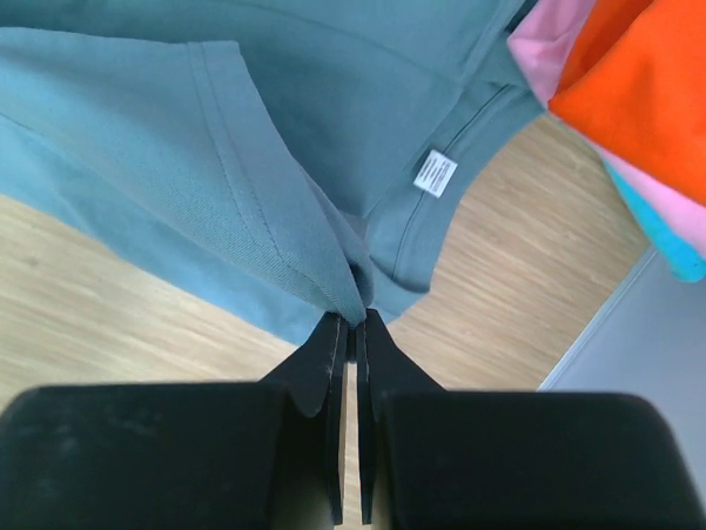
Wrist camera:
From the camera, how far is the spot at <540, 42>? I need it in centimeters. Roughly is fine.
24
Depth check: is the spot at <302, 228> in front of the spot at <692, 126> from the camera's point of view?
Yes
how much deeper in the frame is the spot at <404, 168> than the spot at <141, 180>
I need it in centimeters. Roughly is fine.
13
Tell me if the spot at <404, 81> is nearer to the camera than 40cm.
Yes
